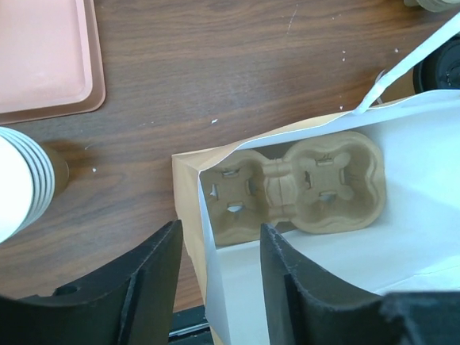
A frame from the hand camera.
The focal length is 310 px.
Q1. Imagine arms parked at each side of the frame. Which arm, right or left, would need to stretch more to reach the salmon-pink plastic tray at (40, 70)?
[A] left
[B] right
A1. [B] right

Q2. Measured horizontally, which side edge of the photo is a shorter distance from the salmon-pink plastic tray at (40, 70): right or left?
[A] left
[B] right
A2. [A] left

